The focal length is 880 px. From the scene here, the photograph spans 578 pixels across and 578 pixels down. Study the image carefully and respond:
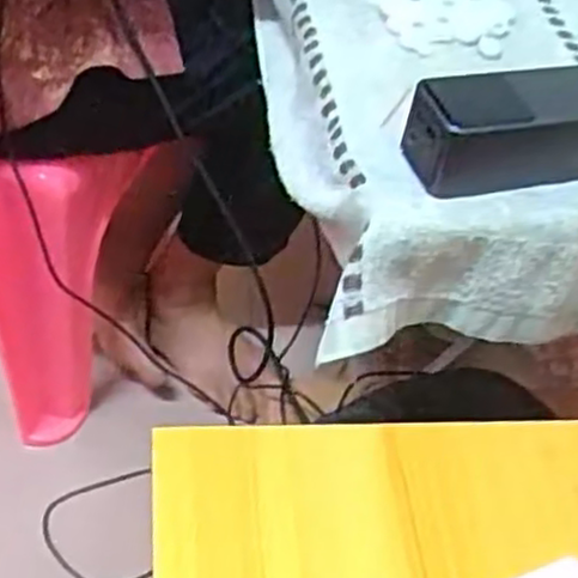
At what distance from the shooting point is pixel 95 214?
2.704ft

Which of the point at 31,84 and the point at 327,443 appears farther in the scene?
the point at 31,84

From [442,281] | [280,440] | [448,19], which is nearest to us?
[280,440]

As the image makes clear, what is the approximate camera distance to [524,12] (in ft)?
2.095

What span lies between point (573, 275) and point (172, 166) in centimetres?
44.9

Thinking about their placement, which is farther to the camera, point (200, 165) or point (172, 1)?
point (200, 165)

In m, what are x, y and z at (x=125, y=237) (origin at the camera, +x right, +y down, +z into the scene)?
(-0.175, -0.055, 0.943)

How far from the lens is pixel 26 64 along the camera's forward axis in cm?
70.2

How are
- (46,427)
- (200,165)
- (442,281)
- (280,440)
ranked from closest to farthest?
(280,440), (442,281), (200,165), (46,427)

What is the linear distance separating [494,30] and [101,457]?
0.575 m

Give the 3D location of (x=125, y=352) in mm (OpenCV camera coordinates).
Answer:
(-183, 71, 975)

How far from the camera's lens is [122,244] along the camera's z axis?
3.118 feet

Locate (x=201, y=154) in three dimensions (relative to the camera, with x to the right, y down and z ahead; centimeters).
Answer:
(-8.2, -12.5, 83.3)

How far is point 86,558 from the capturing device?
85.1 centimetres

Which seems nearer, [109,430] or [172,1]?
[172,1]

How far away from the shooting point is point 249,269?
0.936 metres

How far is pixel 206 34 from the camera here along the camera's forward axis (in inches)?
29.01

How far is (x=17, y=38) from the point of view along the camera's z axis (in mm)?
688

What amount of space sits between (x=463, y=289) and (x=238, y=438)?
195 millimetres

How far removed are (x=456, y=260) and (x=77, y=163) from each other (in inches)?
16.07

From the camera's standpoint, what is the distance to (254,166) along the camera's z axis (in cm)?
82.7

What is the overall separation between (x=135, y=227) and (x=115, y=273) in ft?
0.243
